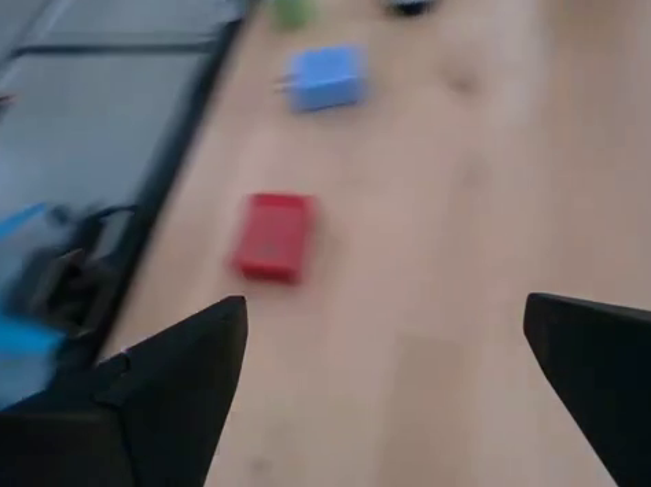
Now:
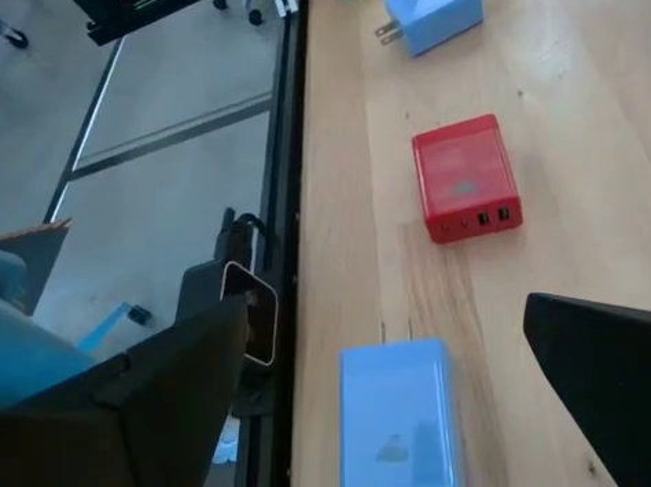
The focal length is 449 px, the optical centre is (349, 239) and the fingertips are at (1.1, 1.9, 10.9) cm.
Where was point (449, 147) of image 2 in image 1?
[273, 212]
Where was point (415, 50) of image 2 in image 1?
[299, 106]
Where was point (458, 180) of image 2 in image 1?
[265, 240]
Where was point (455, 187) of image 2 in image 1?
[261, 245]
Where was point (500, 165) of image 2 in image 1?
[297, 241]
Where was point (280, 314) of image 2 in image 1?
[117, 289]
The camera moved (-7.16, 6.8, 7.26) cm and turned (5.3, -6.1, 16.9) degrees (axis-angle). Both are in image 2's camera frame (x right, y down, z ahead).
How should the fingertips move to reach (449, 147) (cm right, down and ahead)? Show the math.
Same point in image 1: (273, 212)
Lens distortion: small
Without the rotation = (273, 212) rotated by (-5.3, 6.1, -16.9) degrees = (322, 269)
Shift in x = 322 - 449 = -127 px
Pixels from centre = 322 - 349 = -27 px
Depth = (focal length * move right - pixels from centre * move ahead) / shift = (449 * (-7.16) - (-27) * 7.26) / (-127) = (-3214.84 - (-196.02)) / (-127) = -3018.82 / (-127) = 23.8 cm
Right of the camera = (x - centre x) * depth / focal length = (449 - 349) * 23.8 / 449 = 5.3 cm
Down from the camera = (y - centre y) * depth / focal length = (147 - 239) * 23.8 / 449 = -4.9 cm
From the fingertips = (right, down, depth) - fingertips = (5.3, -4.9, 23.8) - (1.1, 1.9, 10.9) = (4.2, -6.8, 12.9) cm
Is that point where the fingertips would close? no
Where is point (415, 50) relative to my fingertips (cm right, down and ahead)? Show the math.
Same point in image 1: (299, 106)
Lens distortion: small
Without the rotation = (299, 106) rotated by (-5.3, 6.1, -16.9) degrees = (318, 163)
Shift in y = 163 - 50 = 113 px
Pixels from centre = 163 - 239 = -76 px
Depth = (focal length * move down - pixels from centre * move ahead) / shift = (449 * 6.8 - (-76) * 7.26) / 113 = (3053.2 - (-551.76)) / 113 = 3604.96 / 113 = 31.9 cm
Right of the camera ~ 4.7 cm
Down from the camera ~ -13.6 cm
From the fingertips = (right, down, depth) - fingertips = (4.7, -13.6, 31.9) - (1.1, 1.9, 10.9) = (3.6, -15.5, 21.0) cm
Is that point where the fingertips would close? no
